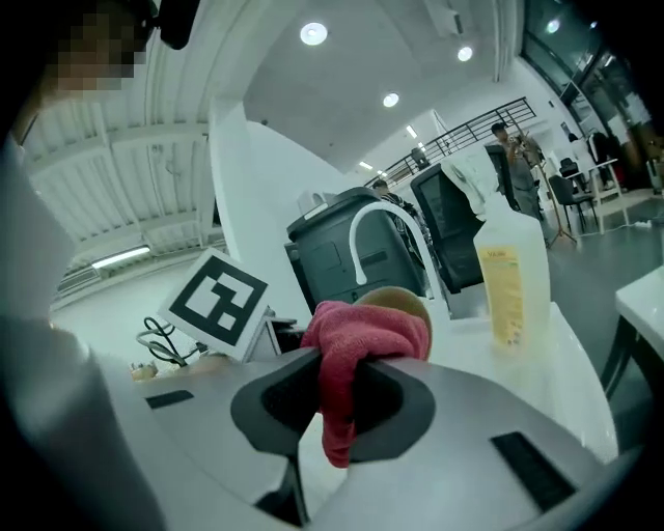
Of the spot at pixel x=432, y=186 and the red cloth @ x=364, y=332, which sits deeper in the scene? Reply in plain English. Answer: Between the spot at pixel x=432, y=186 and the red cloth @ x=364, y=332, the greater distance from the camera belongs to the spot at pixel x=432, y=186.
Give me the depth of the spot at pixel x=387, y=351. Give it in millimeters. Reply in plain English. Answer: The spot at pixel x=387, y=351 lies at roughly 81 mm from the camera.
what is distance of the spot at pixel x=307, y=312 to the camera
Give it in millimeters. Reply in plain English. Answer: From where the picture was taken, the spot at pixel x=307, y=312 is about 840 mm away.
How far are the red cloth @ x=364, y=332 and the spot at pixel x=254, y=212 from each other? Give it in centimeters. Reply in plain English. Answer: Taking depth into account, the red cloth @ x=364, y=332 and the spot at pixel x=254, y=212 are 91 cm apart.
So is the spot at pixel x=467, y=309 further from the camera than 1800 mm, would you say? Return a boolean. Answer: False
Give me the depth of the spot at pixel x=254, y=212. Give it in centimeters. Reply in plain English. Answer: The spot at pixel x=254, y=212 lies at roughly 79 cm from the camera.
